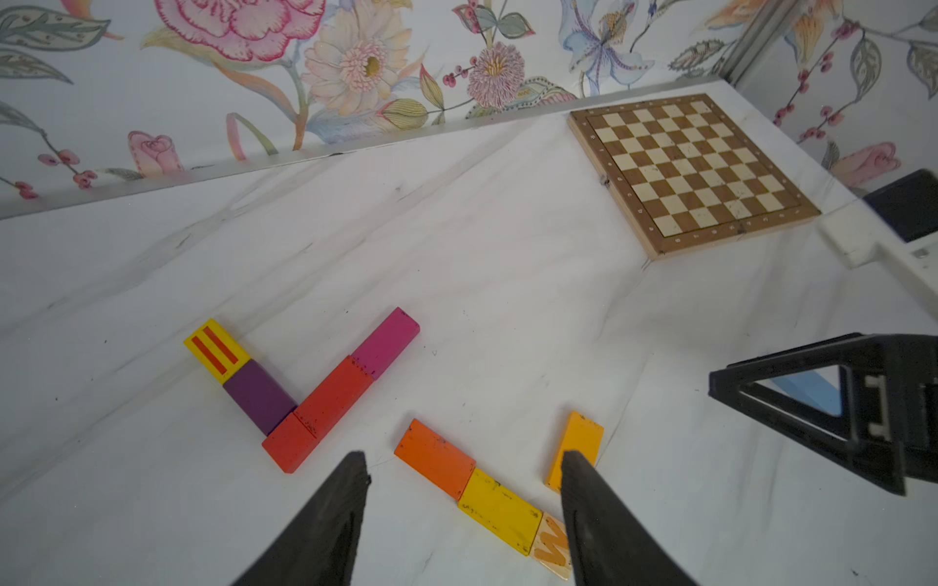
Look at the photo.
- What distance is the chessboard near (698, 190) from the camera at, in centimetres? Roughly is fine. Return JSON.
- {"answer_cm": 41}
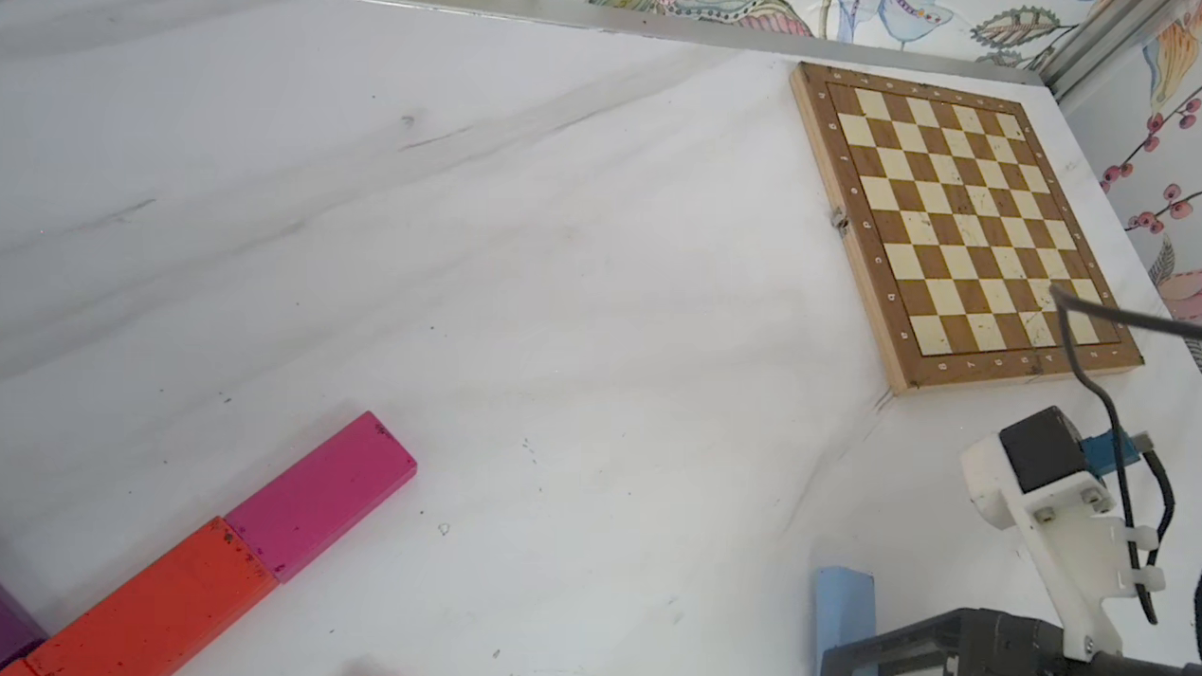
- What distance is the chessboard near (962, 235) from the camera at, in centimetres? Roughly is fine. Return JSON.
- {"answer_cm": 46}
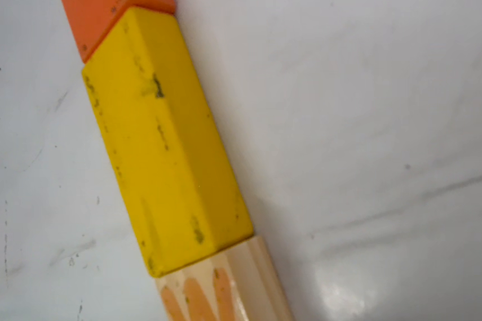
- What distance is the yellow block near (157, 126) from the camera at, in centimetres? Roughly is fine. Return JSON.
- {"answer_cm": 9}
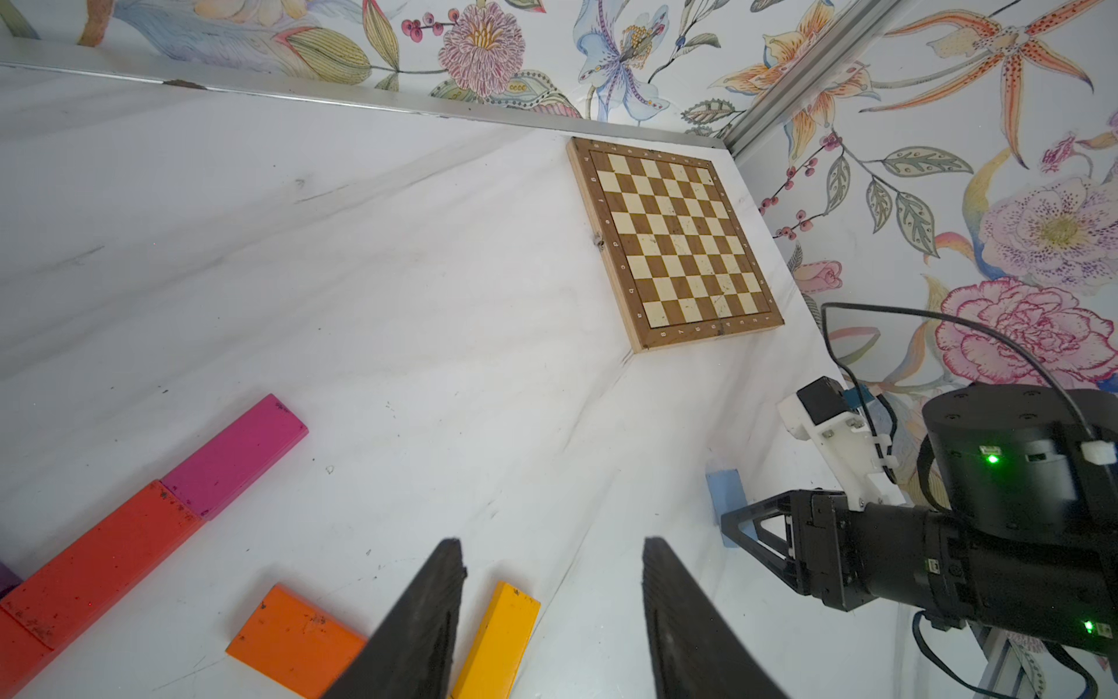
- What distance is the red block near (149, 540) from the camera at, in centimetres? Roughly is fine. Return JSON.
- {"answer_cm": 19}
